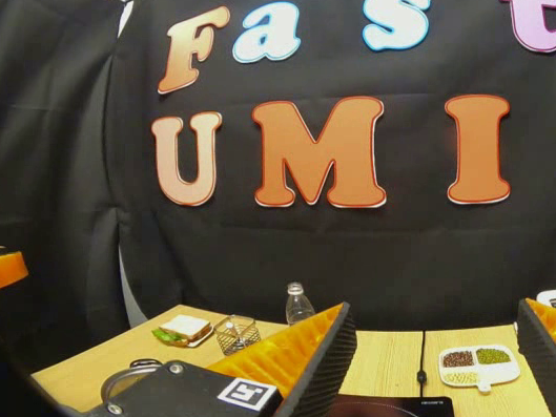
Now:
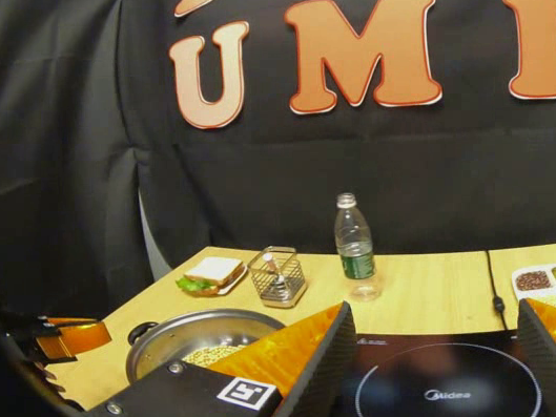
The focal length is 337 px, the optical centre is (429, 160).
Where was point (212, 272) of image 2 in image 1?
[184, 328]
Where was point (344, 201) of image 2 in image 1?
[293, 289]
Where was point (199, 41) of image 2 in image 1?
[178, 123]
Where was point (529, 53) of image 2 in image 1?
[467, 160]
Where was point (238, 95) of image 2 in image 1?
[210, 180]
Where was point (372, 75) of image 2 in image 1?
[326, 178]
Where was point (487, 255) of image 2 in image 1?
[423, 335]
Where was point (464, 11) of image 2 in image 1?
[410, 118]
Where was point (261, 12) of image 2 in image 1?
[232, 105]
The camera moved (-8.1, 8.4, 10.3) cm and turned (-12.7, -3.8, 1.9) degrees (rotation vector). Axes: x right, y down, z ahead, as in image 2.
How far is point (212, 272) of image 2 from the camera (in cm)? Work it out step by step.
Match in image 1: (184, 328)
Lens distortion: too large to triangulate
Estimated depth ≈ 57.5 cm
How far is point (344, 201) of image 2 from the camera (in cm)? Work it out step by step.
Match in image 1: (293, 289)
Lens distortion: too large to triangulate
Estimated depth ≈ 54.1 cm
